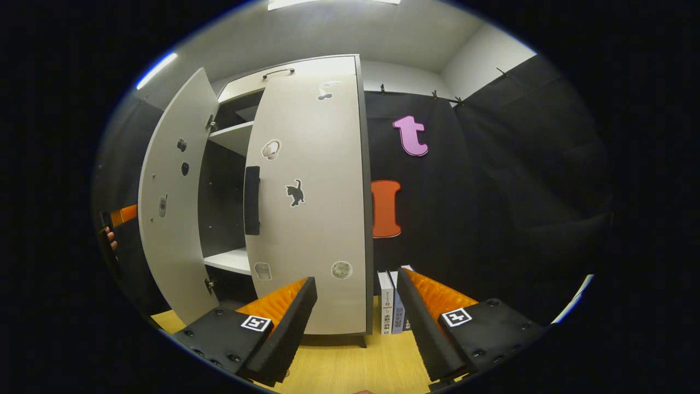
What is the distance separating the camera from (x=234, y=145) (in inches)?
20.99

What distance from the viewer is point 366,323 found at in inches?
13.50

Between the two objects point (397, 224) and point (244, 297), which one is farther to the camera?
point (397, 224)

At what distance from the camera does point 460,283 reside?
0.814 metres

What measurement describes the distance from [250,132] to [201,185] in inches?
10.04

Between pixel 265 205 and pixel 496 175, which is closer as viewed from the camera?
pixel 265 205

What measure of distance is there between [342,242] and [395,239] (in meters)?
0.557

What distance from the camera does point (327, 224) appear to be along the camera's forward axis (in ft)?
1.124

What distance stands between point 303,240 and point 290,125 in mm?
300

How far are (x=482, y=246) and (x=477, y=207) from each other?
26.1cm

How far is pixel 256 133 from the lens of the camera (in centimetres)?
36.5

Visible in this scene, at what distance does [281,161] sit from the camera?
352 millimetres

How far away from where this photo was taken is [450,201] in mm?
840

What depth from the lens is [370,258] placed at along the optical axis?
33.9 cm

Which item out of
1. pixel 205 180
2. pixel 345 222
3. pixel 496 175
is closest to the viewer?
pixel 345 222

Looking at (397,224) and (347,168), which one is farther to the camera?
(397,224)

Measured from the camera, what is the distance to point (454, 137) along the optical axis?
2.844ft

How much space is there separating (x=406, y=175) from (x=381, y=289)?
2.030 feet

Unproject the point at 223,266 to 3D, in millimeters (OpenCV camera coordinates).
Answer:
(-373, 218, 381)

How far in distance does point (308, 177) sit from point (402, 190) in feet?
1.964

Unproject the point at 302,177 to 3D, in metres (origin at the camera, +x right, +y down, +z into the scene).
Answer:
(-0.101, -0.056, 0.349)

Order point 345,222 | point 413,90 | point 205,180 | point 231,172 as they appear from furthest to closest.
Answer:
point 413,90, point 231,172, point 205,180, point 345,222

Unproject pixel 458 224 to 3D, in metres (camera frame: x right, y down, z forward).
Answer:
(0.599, 0.143, 0.833)
